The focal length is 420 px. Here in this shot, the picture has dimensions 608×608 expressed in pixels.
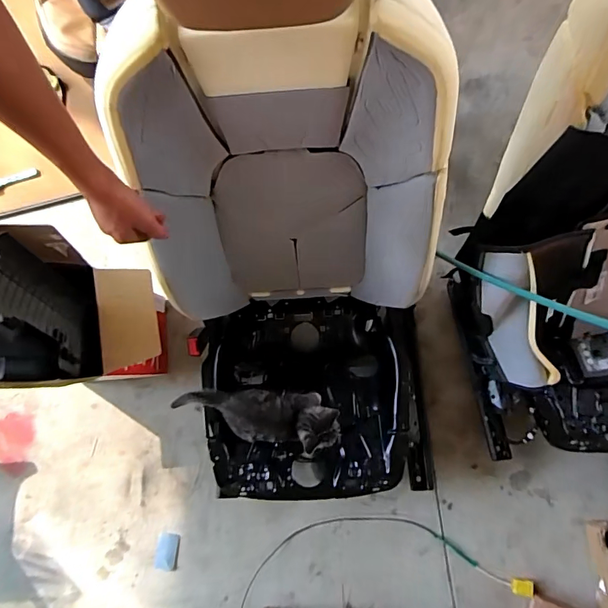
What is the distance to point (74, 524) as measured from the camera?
106.0 centimetres

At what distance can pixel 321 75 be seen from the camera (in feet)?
1.816

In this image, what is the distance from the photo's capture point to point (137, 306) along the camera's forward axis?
82.7 centimetres

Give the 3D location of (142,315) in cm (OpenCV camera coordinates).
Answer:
(-31.9, 2.2, 82.7)

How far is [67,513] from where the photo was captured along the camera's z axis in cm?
106.5

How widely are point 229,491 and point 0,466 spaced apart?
637 mm

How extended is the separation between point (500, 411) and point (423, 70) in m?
0.821

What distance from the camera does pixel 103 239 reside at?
126.0cm

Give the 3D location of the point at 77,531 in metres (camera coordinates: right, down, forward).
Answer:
(-0.571, 0.572, 1.056)

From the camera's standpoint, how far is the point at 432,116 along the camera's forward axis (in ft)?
1.837

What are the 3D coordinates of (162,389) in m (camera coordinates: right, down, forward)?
(-0.404, 0.243, 1.193)

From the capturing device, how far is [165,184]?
26.30 inches

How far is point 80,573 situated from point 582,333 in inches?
53.20

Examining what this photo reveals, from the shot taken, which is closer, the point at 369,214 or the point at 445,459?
the point at 369,214

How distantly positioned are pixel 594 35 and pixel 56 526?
4.854 ft

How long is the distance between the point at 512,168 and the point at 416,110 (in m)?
0.370

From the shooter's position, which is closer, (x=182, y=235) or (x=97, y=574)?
(x=182, y=235)

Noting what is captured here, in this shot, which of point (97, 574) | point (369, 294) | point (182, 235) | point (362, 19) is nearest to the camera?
point (362, 19)

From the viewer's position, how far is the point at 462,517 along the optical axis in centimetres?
106.5

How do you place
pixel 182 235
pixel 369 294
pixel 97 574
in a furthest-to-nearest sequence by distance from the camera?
pixel 97 574 → pixel 369 294 → pixel 182 235

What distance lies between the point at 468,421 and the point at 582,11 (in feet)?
2.952

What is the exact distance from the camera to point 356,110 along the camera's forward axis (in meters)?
0.581

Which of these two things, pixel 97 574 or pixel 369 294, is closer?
pixel 369 294
